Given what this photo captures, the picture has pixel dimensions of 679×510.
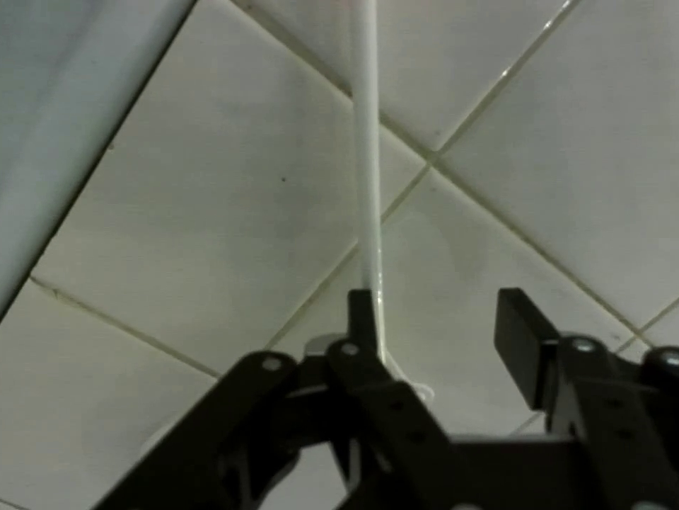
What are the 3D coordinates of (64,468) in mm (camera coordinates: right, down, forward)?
(-114, 88, 216)

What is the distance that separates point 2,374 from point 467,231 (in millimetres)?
175

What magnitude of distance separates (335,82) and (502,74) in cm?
4.9

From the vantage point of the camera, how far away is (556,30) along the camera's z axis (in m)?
0.15

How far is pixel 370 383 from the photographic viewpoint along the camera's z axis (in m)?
0.11

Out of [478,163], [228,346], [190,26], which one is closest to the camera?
[190,26]

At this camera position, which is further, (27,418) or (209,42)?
(27,418)

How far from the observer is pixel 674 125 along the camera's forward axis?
161mm

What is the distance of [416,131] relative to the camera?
0.517 ft

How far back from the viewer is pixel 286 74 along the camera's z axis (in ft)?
0.49

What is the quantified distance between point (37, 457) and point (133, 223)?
4.63 inches

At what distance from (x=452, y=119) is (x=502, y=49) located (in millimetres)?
23

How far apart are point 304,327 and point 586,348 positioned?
96mm

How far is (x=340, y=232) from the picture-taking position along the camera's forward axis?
0.17m

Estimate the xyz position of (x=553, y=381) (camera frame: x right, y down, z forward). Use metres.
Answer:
(0.053, 0.031, 0.127)

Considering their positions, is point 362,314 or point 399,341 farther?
point 399,341

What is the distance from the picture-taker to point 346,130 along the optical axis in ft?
0.51

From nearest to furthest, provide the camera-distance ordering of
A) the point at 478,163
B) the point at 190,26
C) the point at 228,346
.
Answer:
the point at 190,26 → the point at 478,163 → the point at 228,346

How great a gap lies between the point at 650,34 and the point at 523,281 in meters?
0.08

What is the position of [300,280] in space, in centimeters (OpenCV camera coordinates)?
(-1.3, 0.9, 17.9)

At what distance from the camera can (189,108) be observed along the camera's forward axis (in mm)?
151

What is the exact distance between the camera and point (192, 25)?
14.2 centimetres

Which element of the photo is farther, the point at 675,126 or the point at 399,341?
the point at 399,341
